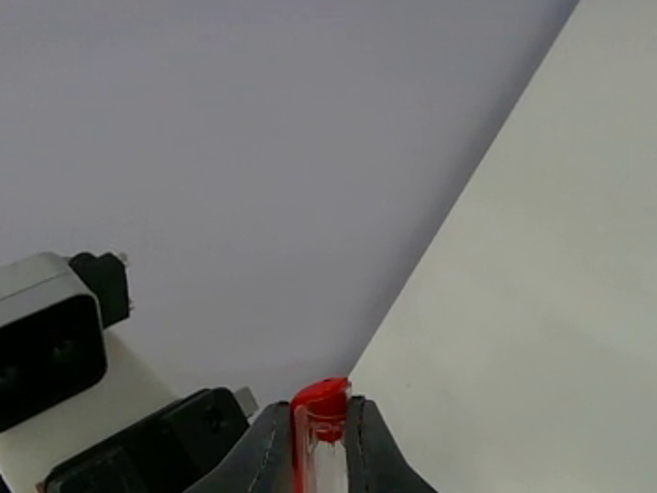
What's the depth of the point at (648, 421) in this frame? Give it in cm. Digits only.
Answer:
40.5
The point at (389, 133): less than 100 cm from camera? (Y/N)
Answer:
Y
Of the point at (334, 430) and the point at (455, 66), which is a longer way from the camera?
Answer:
point at (455, 66)
For the log: distance between the point at (389, 133) and the point at (455, 66)? Give it in cm. Digits only.
Answer:
8.8
